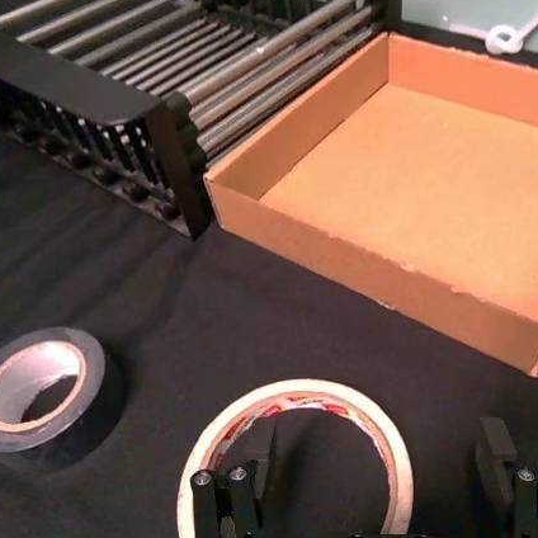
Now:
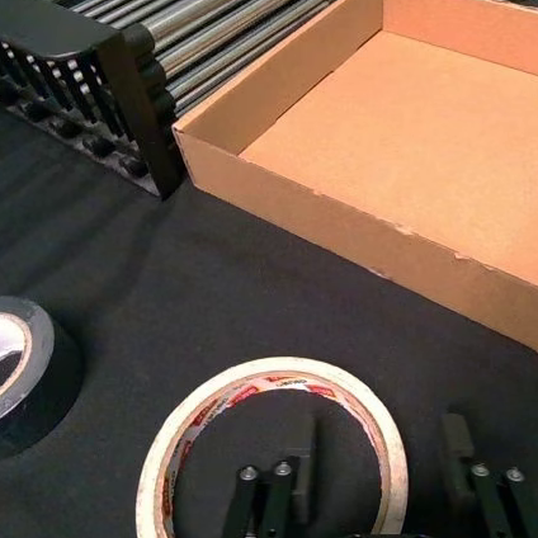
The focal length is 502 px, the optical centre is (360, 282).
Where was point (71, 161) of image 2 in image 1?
[111, 205]
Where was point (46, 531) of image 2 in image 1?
[98, 531]
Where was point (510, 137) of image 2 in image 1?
[504, 181]
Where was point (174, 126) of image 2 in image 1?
[205, 176]
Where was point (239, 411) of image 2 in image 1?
[264, 428]
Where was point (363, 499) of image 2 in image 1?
[375, 504]
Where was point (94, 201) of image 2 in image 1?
[132, 241]
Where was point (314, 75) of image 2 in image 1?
[326, 126]
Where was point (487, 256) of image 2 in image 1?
[483, 289]
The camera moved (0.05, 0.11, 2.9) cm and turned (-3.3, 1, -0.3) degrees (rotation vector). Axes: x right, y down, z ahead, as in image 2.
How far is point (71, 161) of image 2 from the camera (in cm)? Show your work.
Same point in image 1: (111, 205)
Lens distortion: small
Without the rotation = (111, 205) rotated by (3.3, -1, 0.3) degrees = (98, 173)
Disparity in x = 98 - 71 = 27 px
Pixels from centre = 98 - 360 = -262 px
Depth = (focal length * move right - pixels from centre * move ahead) / disparity = (502 * 0.05 - (-262) * 2.9) / 27 = (25.1 - (-759.8)) / 27 = 784.9 / 27 = 29.1 cm
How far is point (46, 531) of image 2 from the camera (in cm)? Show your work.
Same point in image 1: (98, 531)
Lens distortion: small
Without the rotation = (98, 531) rotated by (3.3, -1, 0.3) degrees = (93, 497)
Disparity in x = 93 - 46 = 47 px
Pixels from centre = 93 - 360 = -267 px
Depth = (focal length * move right - pixels from centre * move ahead) / disparity = (502 * 0.05 - (-267) * 2.9) / 47 = (25.1 - (-774.3)) / 47 = 799.4 / 47 = 17.0 cm
